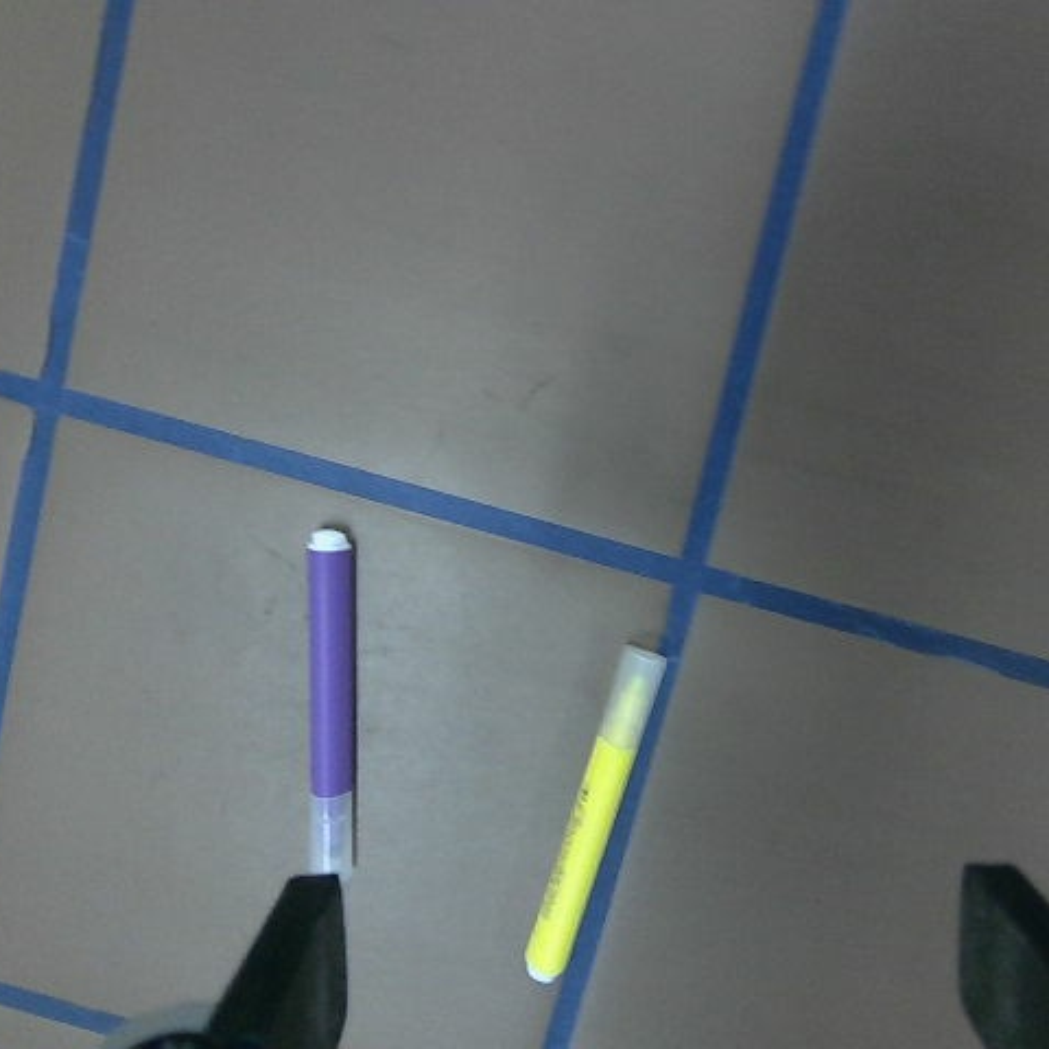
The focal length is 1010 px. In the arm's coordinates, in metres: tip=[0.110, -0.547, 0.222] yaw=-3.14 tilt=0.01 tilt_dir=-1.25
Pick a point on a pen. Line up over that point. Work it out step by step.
Pen: pixel (641, 667)
Spot straight below the gripper: (607, 622)
Offset right in the picture ≈ 0.011 m
Offset up in the picture ≈ -0.015 m
Picture right, in the arm's axes = (cos(yaw), sin(yaw)) = (cos(-3.14), sin(-3.14)) = (-1.000, -0.002)
Picture up, in the arm's axes = (-sin(yaw), cos(yaw)) = (0.002, -1.000)
Move = offset right * picture right + offset up * picture up = 0.011 * (-1.000, -0.002) + (-0.015) * (0.002, -1.000) = (-0.011, 0.015) m
New position = tip + move = (0.110, -0.547) + (-0.011, 0.015) = (0.099, -0.532) m
Length of the move = sqrt((-0.011)^2 + 0.015^2) = 0.019 m
Already lined up (within 0.02 m)? 0.019 < 0.02, so yes
